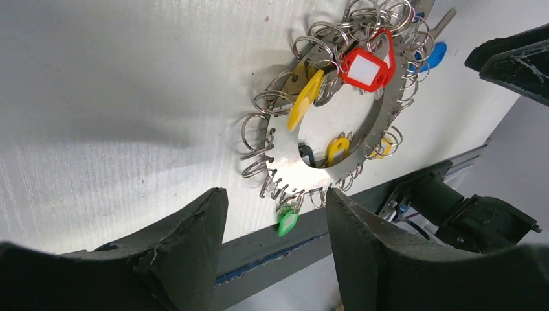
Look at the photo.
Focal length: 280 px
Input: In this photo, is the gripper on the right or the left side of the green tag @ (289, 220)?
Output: left
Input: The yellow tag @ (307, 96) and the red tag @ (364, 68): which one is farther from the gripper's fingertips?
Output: red tag
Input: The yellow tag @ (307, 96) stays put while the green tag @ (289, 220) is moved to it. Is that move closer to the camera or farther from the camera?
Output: closer
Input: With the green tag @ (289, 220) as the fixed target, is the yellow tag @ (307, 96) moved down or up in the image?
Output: down
